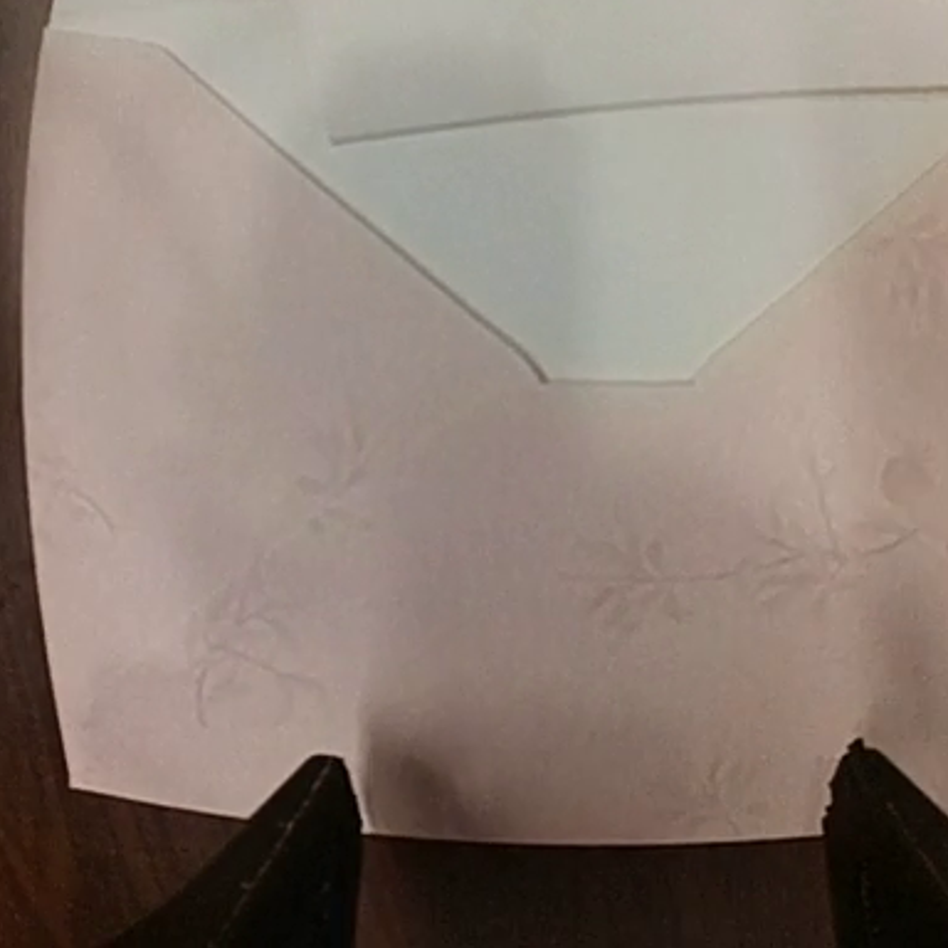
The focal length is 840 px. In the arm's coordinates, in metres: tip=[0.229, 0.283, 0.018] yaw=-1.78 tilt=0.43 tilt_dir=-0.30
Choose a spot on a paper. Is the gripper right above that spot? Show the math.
Paper: at (576, 613)
Going straight down, the gripper lands at: (590, 773)
Error right in the picture ≈ -0.002 m
Error up in the picture ≈ 0.023 m
Picture right, in the arm's axes = (cos(yaw), sin(yaw)) = (cos(-1.78), sin(-1.78)) = (-0.208, -0.978)
Picture up, in the arm's axes = (-sin(yaw), cos(yaw)) = (0.978, -0.208)
Move = error right * picture right + error up * picture up = -0.002 * (-0.208, -0.978) + 0.023 * (0.978, -0.208) = (0.023, -0.003) m
New position = tip + move = (0.229, 0.283) + (0.023, -0.003) = (0.252, 0.280) m
Distance to move = sqrt(0.023^2 + (-0.003)^2) = 0.023 m
Lined up (within 0.02 m)? 0.023 >= 0.02, so no
